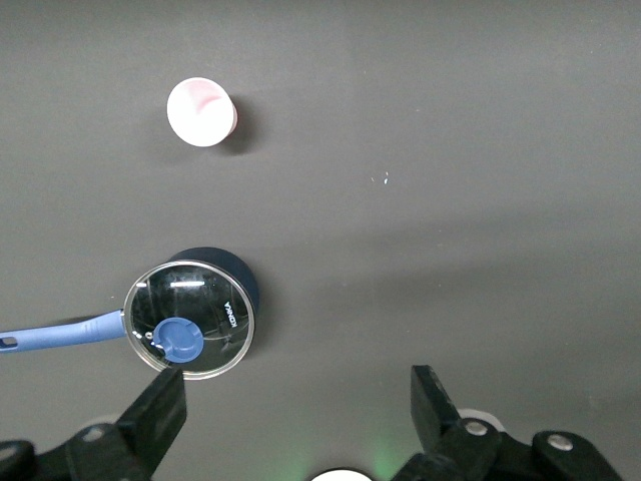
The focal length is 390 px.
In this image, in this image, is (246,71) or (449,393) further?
(449,393)

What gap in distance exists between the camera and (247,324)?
0.509 m

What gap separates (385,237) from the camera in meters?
0.577

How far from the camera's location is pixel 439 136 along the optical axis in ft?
1.772

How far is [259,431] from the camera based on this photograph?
25.81 inches

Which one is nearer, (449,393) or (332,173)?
(332,173)

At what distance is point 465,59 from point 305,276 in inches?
14.65

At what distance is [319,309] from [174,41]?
0.422 meters

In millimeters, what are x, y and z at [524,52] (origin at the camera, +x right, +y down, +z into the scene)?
(268, -256, 513)

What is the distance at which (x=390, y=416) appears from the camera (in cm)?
65.3

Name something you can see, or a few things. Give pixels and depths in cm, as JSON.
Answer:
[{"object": "pale pink cup", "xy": [199, 110], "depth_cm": 50.8}]

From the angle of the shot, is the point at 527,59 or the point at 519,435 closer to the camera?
the point at 527,59

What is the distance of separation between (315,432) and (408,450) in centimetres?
16.5

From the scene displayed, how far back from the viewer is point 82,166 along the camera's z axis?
539 mm

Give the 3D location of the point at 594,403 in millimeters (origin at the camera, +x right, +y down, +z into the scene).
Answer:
(463, 271, 658)

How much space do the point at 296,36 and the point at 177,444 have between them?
668mm

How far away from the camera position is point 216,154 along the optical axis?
541 mm

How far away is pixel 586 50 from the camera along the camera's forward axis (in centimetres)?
51.3
